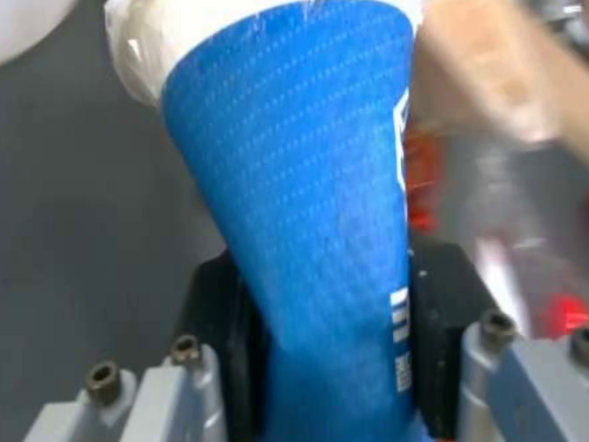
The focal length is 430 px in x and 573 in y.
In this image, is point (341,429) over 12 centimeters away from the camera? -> no
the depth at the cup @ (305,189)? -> 9.3 centimeters
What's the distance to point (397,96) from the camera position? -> 9.9 centimeters
